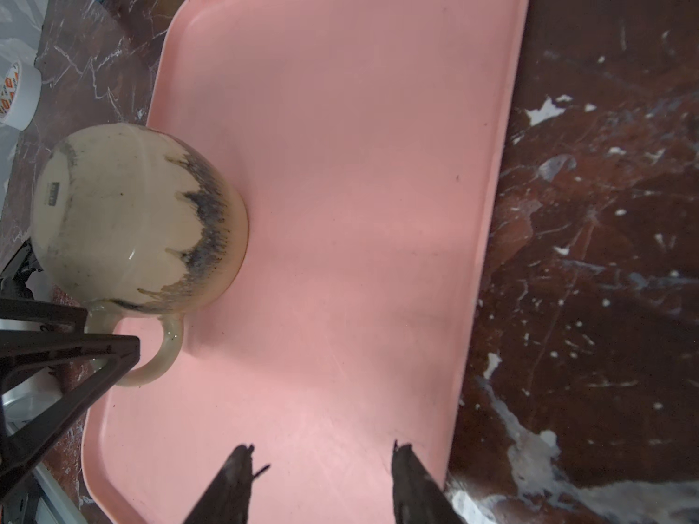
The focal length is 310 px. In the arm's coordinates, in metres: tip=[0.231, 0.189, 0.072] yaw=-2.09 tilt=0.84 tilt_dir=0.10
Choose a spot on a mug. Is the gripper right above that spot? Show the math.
Mug: at (134, 217)
Where the gripper would land: (384, 419)
Error right in the image ~ -0.089 m
Error up in the image ~ 0.085 m
Image right, in the arm's axes = (cos(yaw), sin(yaw)) = (cos(-2.09), sin(-2.09)) = (-0.496, -0.868)
Image up, in the arm's axes = (-sin(yaw), cos(yaw)) = (0.868, -0.496)
Move = error right * image right + error up * image up = -0.089 * (-0.496, -0.868) + 0.085 * (0.868, -0.496) = (0.118, 0.035) m
New position = tip + move = (0.231, 0.189) + (0.118, 0.035) = (0.349, 0.224) m
Length of the move = sqrt(0.118**2 + 0.035**2) = 0.123 m
Lined up (within 0.02 m)? 0.123 >= 0.02, so no
